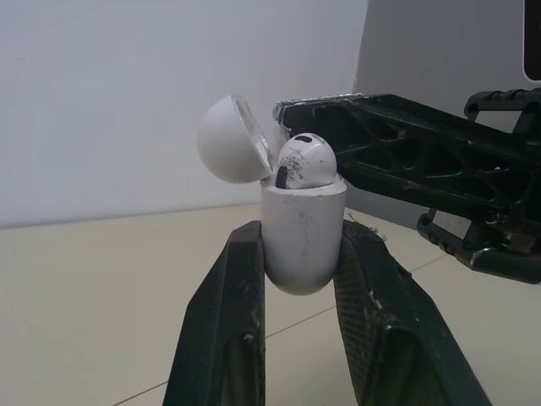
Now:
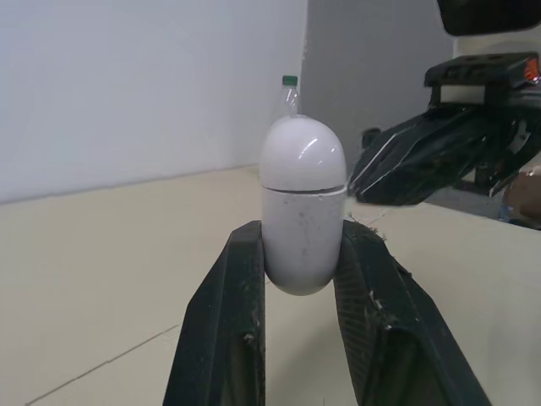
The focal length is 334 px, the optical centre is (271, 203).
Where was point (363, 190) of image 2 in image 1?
moved
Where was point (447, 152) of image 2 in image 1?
moved
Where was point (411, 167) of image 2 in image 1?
moved
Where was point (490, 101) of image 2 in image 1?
moved
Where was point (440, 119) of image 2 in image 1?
moved
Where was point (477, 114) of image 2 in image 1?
moved
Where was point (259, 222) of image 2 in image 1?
on the gripper
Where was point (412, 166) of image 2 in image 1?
moved
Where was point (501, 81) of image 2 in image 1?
moved
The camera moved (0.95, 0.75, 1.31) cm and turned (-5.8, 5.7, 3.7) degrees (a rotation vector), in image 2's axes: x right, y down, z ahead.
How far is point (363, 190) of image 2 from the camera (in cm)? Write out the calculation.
Same point in image 1: it moved, so can't triangulate
Depth ≈ 11.1 cm
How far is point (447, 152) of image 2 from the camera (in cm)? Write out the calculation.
Same point in image 1: it moved, so can't triangulate
Depth ≈ 12.8 cm
